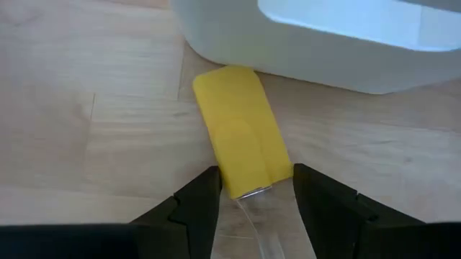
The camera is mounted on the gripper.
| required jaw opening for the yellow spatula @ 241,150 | 0.032 meters. |
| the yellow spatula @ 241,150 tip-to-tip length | 0.059 meters. |
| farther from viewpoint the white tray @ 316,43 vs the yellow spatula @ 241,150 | The yellow spatula. |
